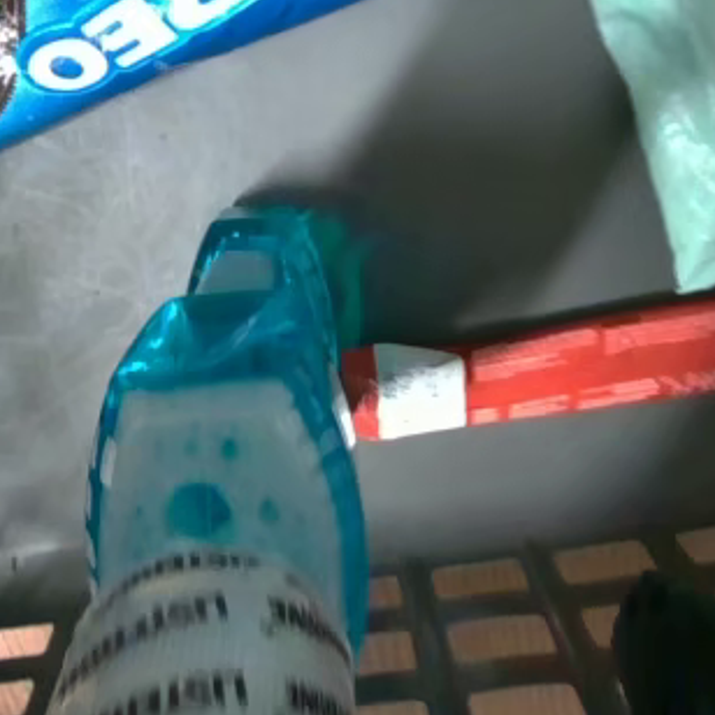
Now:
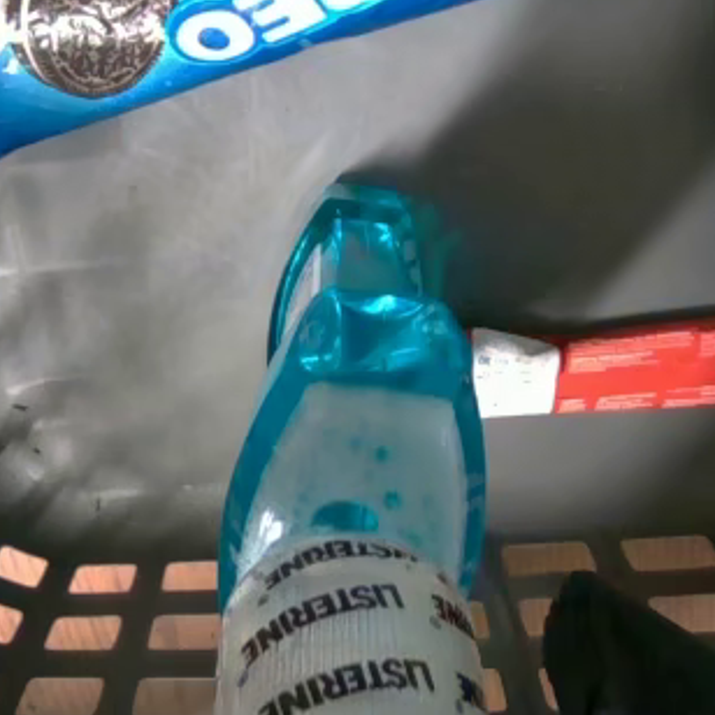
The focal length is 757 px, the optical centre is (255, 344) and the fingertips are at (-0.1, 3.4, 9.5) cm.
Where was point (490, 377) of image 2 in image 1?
[398, 393]
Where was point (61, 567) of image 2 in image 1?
out of view
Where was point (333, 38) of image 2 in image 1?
[190, 59]
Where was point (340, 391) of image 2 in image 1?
[166, 396]
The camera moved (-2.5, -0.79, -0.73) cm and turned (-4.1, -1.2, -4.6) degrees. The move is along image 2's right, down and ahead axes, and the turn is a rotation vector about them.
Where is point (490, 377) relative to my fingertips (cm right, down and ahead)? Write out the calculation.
In image 1: (398, 393)
Lens distortion: small
With the camera's turn undone = (398, 393) rotated by (4.1, 1.2, 4.6) degrees = (412, 351)
Shift in x = 412 - 490 = -78 px
Pixels from centre = 412 - 255 = 157 px
Depth = (focal length * move right - pixels from centre * move ahead) / shift = (757 * (-2.5) - 157 * (-0.73)) / (-78) = (-1892.5 - (-114.61)) / (-78) = -1777.89 / (-78) = 22.8 cm
Right of the camera = (x - centre x) * depth / focal length = (490 - 255) * 22.8 / 757 = 7.1 cm
Down from the camera = (y - centre y) * depth / focal length = (377 - 344) * 22.8 / 757 = 1.0 cm
From the fingertips = (right, down, depth) - fingertips = (7.1, 1.0, 22.8) - (-0.1, 3.4, 9.5) = (7.2, -2.4, 13.3) cm
Between the fingers? no
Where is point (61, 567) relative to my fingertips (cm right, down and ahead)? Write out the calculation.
In image 1: out of view, so can't triangulate
Estimated depth ≈ 25.4 cm
Right of the camera = (x - centre x) * depth / focal length = (61 - 255) * 25.4 / 757 = -6.5 cm
Down from the camera = (y - centre y) * depth / focal length = (567 - 344) * 25.4 / 757 = 7.5 cm
From the fingertips = (right, down, depth) - fingertips = (-6.5, 7.5, 25.4) - (-0.1, 3.4, 9.5) = (-6.4, 4.1, 15.9) cm
Between the fingers? no
